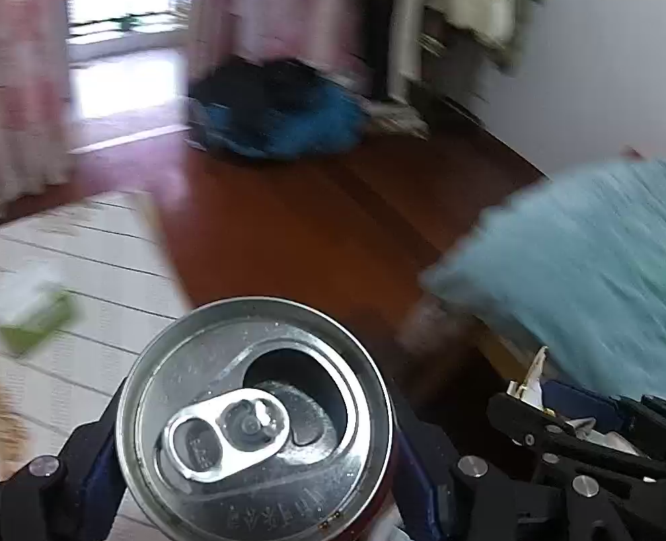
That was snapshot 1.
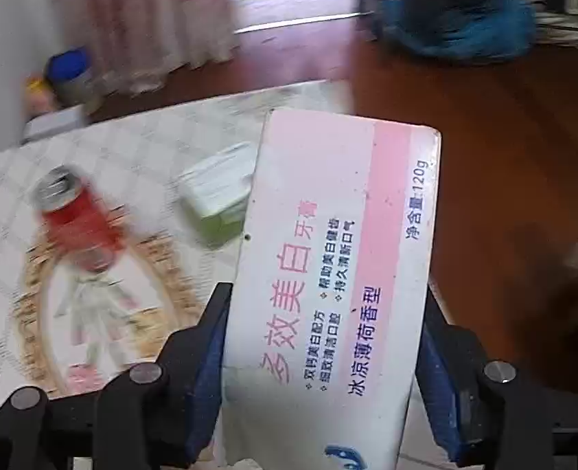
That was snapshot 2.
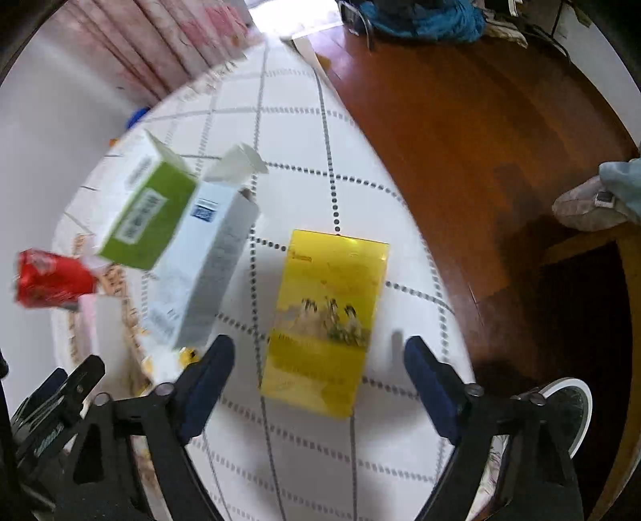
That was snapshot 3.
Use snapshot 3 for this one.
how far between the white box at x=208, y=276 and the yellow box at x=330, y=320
3.0in
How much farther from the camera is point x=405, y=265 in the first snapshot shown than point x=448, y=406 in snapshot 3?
47.4in
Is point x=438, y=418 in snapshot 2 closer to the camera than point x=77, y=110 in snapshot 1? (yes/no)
yes
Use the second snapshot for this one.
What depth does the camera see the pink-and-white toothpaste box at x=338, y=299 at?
3.6in
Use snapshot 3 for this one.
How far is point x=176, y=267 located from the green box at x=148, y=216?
2.0in
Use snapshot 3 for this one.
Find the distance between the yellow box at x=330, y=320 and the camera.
5.0in
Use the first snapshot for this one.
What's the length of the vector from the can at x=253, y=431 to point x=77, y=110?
81.0in
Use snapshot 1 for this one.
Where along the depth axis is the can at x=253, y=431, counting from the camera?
2.9in
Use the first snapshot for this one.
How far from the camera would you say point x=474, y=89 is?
80.4in
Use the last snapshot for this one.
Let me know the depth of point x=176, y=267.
5.1in
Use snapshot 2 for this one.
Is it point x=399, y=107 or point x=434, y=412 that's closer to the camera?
point x=434, y=412
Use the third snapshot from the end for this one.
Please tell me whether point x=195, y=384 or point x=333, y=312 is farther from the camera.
point x=333, y=312
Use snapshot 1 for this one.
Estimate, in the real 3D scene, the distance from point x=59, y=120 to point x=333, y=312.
42.7in
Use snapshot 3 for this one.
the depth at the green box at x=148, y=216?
5.5in
